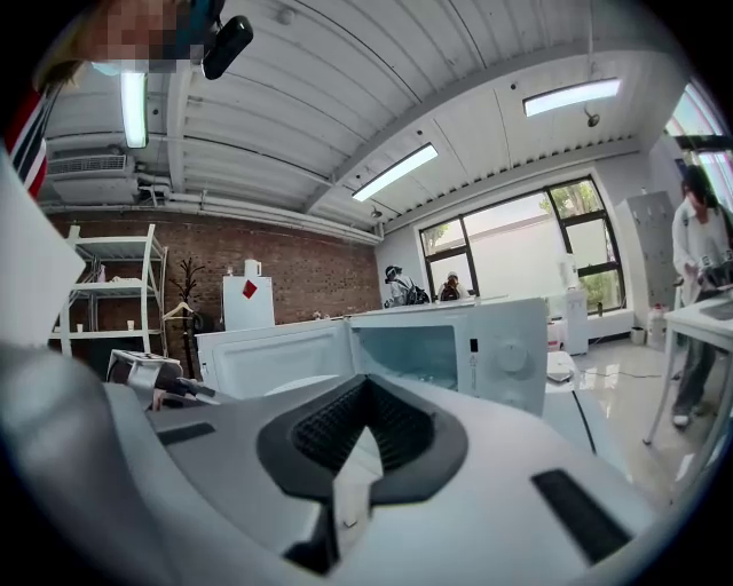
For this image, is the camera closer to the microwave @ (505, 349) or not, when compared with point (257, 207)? yes
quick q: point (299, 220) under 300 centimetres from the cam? yes
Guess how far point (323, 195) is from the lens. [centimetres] Close to 212.3 centimetres.
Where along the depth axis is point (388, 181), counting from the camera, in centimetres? Point (388, 181) sits about 176.4 centimetres away.
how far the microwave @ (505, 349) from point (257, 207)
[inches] About 99.9 inches apart.
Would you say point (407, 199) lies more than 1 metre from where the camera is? yes
